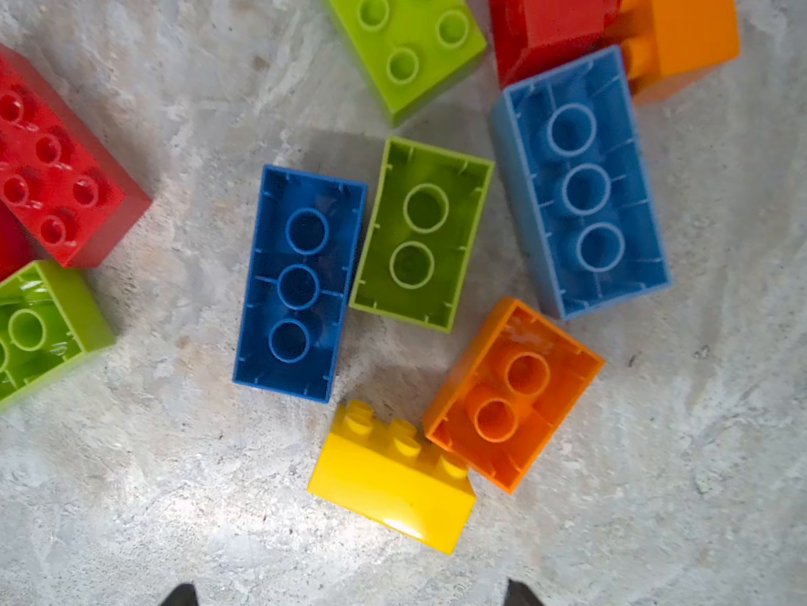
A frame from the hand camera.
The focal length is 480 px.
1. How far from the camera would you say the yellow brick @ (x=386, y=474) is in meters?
Approximately 0.143 meters.
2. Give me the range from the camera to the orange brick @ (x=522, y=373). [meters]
Approximately 0.151 meters.
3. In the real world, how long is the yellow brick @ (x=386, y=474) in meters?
Approximately 0.047 meters.
